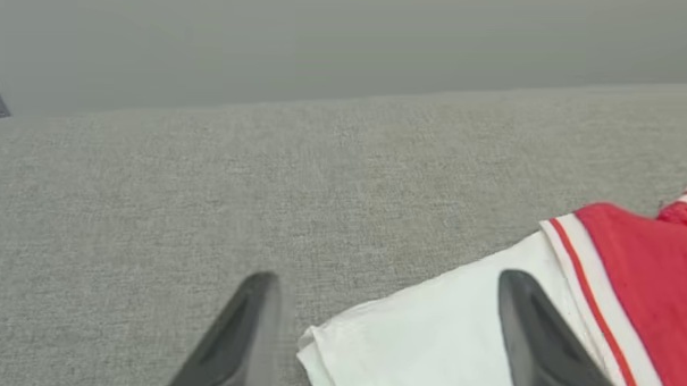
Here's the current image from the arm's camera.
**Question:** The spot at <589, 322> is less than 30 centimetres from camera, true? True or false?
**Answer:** True

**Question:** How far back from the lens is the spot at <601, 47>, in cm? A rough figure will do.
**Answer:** About 56 centimetres

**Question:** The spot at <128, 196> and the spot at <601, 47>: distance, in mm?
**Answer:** About 484 millimetres

